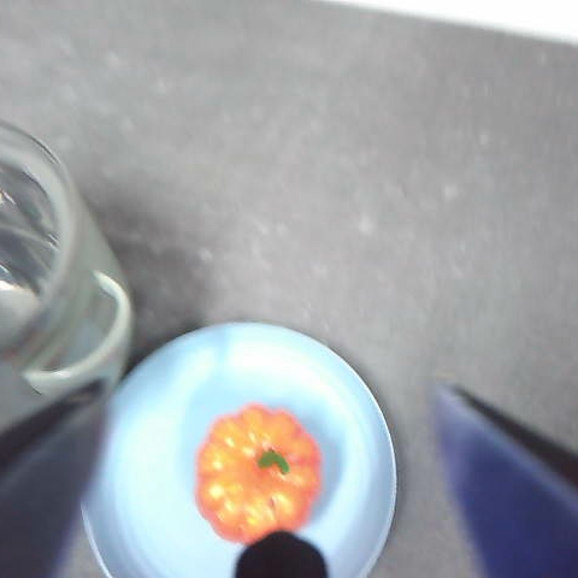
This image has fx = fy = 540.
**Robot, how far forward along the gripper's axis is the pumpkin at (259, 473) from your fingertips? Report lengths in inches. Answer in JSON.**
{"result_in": 5.4}

